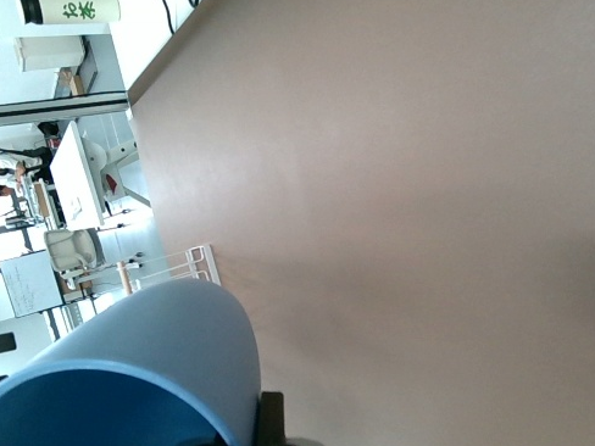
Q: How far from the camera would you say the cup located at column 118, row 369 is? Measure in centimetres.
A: 10.6
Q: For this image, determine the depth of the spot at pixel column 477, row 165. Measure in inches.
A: 15.8
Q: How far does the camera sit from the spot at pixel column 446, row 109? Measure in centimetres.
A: 41.5
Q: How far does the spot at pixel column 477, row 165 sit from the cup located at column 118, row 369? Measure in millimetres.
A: 362
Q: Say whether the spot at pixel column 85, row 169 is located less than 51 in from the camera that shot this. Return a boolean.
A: False
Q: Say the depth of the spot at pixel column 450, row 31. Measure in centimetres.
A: 39.4
